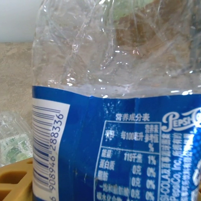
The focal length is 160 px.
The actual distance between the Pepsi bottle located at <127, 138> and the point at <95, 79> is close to 2.5 cm.
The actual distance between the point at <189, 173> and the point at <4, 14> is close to 62.8 cm.
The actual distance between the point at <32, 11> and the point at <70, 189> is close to 63.0 cm.
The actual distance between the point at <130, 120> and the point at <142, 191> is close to 2.0 cm.
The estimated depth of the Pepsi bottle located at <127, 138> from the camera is 4.9 cm.
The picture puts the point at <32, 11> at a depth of 54.2 cm.
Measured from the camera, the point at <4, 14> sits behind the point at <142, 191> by 45.5 cm.
